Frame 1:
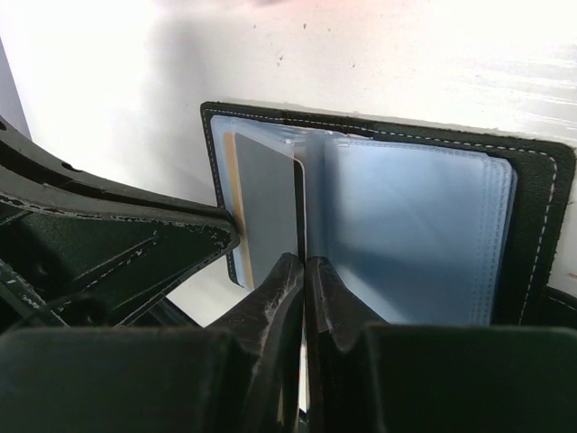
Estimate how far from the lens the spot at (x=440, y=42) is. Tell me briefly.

The scene depth at the spot at (x=440, y=42) is 10.8 cm.

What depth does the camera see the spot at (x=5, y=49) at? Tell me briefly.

The spot at (x=5, y=49) sits 45.8 cm from the camera.

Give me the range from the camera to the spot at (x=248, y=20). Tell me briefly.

The spot at (x=248, y=20) is at a depth of 16.2 cm.

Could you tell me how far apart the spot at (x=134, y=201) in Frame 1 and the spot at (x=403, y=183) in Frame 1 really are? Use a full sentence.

The vector from the spot at (x=134, y=201) in Frame 1 to the spot at (x=403, y=183) in Frame 1 has a length of 12.1 cm.

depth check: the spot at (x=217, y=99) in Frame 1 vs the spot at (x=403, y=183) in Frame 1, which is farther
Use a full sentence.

Between the spot at (x=403, y=183) in Frame 1 and the spot at (x=217, y=99) in Frame 1, the one that lies farther from the camera is the spot at (x=217, y=99) in Frame 1.

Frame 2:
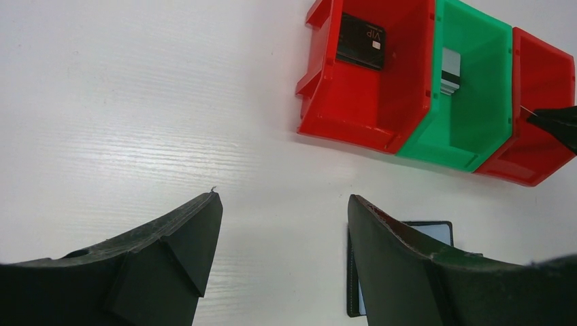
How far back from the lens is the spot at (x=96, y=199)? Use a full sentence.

From the viewpoint of this photo, the spot at (x=96, y=199) is 25.7 cm away.

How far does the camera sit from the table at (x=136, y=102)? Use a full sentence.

From the lens, the table at (x=136, y=102) is about 27.6 cm away.

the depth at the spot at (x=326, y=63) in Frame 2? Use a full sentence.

The spot at (x=326, y=63) in Frame 2 lies at roughly 26.7 cm from the camera.

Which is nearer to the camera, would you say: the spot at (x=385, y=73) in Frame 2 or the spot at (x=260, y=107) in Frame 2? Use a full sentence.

Depth-wise, of the spot at (x=385, y=73) in Frame 2 and the spot at (x=260, y=107) in Frame 2, the nearer is the spot at (x=260, y=107) in Frame 2.

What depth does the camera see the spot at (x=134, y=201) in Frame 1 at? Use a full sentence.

The spot at (x=134, y=201) in Frame 1 appears at a camera distance of 17.9 cm.

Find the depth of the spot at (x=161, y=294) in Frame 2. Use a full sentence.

The spot at (x=161, y=294) in Frame 2 lies at roughly 8.5 cm from the camera.

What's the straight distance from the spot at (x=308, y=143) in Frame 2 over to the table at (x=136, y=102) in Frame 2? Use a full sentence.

The Euclidean distance from the spot at (x=308, y=143) in Frame 2 to the table at (x=136, y=102) in Frame 2 measures 17.7 cm.

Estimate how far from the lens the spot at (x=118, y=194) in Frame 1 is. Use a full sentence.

The range from the camera to the spot at (x=118, y=194) in Frame 1 is 17.8 cm.

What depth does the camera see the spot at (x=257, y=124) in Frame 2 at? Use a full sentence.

From the lens, the spot at (x=257, y=124) in Frame 2 is about 31.5 cm away.

